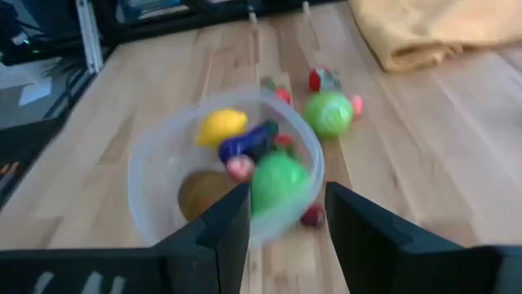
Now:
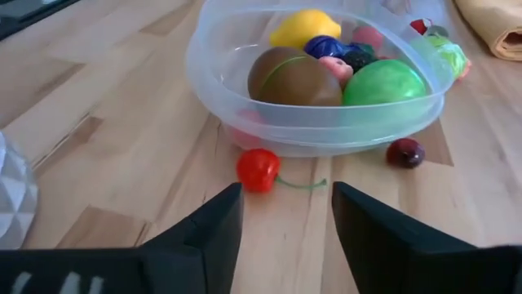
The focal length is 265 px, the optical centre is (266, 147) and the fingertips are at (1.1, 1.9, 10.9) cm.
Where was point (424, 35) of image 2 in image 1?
[319, 92]
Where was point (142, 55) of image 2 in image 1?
[104, 190]
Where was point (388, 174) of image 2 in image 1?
[304, 238]
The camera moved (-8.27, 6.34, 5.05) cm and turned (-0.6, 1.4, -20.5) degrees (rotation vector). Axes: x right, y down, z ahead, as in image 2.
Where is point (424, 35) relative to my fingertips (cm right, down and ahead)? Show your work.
In image 1: (319, 92)
Lens distortion: small
With the camera's turn undone = (319, 92) rotated by (0.6, -1.4, 20.5) degrees = (329, 110)
Disparity in x = 329 - 424 = -95 px
Pixels from centre = 329 - 266 = 63 px
Depth = (focal length * move right - pixels from centre * move ahead) / disparity = (265 * (-8.27) - 63 * 5.05) / (-95) = (-2191.55 - 318.15) / (-95) = -2509.7 / (-95) = 26.4 cm
Right of the camera: about 15.9 cm
Down from the camera: about -11.3 cm
From the fingertips = (right, down, depth) - fingertips = (15.9, -11.3, 26.4) - (1.1, 1.9, 10.9) = (14.8, -13.2, 15.5) cm
Is that point where the fingertips would close? no
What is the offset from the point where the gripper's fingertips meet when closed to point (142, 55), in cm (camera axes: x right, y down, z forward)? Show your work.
In image 1: (104, 190)
Lens distortion: small
With the camera's turn undone = (104, 190) rotated by (0.6, -1.4, 20.5) degrees = (91, 126)
Disparity in y = 126 - 55 = 71 px
Pixels from centre = 126 - 147 = -21 px
Depth = (focal length * move down - pixels from centre * move ahead) / disparity = (265 * 6.34 - (-21) * 5.05) / 71 = (1680.1 - (-106.05)) / 71 = 1786.15 / 71 = 25.2 cm
Right of the camera = (x - centre x) * depth / focal length = (142 - 266) * 25.2 / 265 = -11.8 cm
Down from the camera = (y - centre y) * depth / focal length = (55 - 147) * 25.2 / 265 = -8.7 cm
From the fingertips = (right, down, depth) - fingertips = (-11.8, -8.7, 25.2) - (1.1, 1.9, 10.9) = (-12.9, -10.6, 14.3) cm
Is that point where the fingertips would close? no
